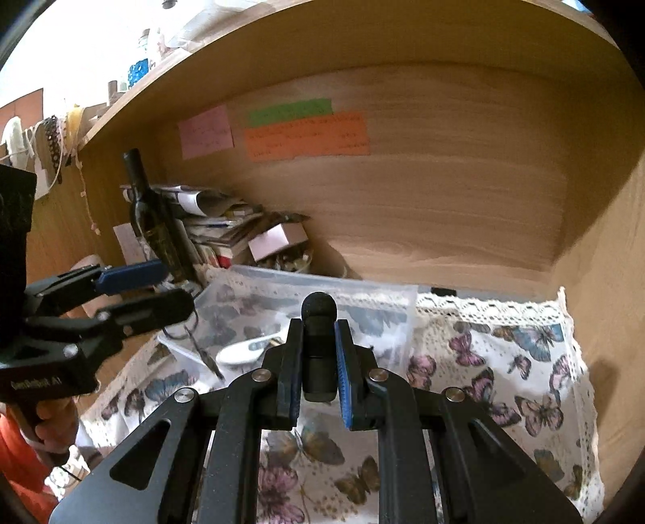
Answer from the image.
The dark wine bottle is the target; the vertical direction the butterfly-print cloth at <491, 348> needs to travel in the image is up.
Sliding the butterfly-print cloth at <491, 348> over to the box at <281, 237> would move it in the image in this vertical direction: up.
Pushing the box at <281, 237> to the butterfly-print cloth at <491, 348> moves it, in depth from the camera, closer
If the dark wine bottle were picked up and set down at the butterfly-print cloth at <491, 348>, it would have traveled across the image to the right.
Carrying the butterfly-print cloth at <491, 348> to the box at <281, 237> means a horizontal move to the left in the frame.
